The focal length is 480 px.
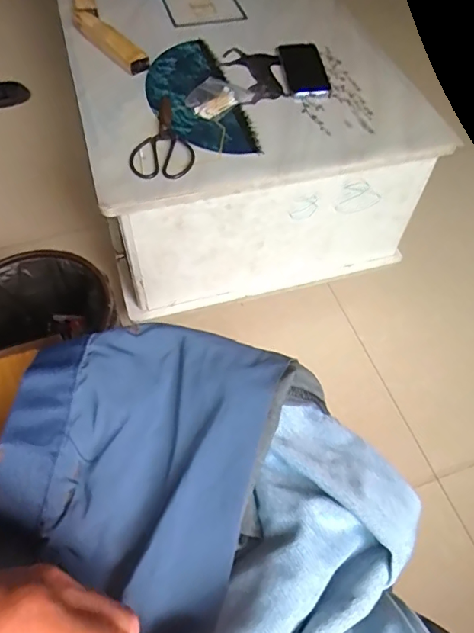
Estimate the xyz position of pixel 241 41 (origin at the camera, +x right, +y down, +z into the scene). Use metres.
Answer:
(0.010, -0.547, 0.960)

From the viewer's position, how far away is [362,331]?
3.483 feet

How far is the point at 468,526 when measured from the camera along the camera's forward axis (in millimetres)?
866

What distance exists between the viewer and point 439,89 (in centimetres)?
250.2

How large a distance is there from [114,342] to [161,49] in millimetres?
805

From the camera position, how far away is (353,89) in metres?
0.884

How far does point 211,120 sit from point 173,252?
0.235 m

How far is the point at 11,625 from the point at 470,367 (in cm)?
103.0

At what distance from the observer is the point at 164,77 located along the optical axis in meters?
0.888

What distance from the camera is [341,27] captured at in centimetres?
100.8

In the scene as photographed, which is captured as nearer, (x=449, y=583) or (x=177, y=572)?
(x=177, y=572)

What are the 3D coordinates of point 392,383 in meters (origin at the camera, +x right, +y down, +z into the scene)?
(0.332, 0.142, 1.029)

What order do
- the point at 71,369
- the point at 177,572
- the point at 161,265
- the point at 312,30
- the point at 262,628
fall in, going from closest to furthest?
the point at 262,628 → the point at 177,572 → the point at 71,369 → the point at 161,265 → the point at 312,30

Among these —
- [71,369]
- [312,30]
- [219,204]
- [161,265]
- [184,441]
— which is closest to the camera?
[184,441]

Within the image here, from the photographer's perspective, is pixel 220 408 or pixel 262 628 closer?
pixel 262 628

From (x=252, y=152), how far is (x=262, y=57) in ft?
0.931

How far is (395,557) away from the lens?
0.286 m

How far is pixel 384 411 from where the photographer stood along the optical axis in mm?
984

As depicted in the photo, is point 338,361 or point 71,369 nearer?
point 71,369

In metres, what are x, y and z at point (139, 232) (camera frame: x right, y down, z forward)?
(-0.158, -0.136, 0.784)

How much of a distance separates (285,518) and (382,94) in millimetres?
840

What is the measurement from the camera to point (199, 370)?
345mm

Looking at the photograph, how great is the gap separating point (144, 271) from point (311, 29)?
608 mm
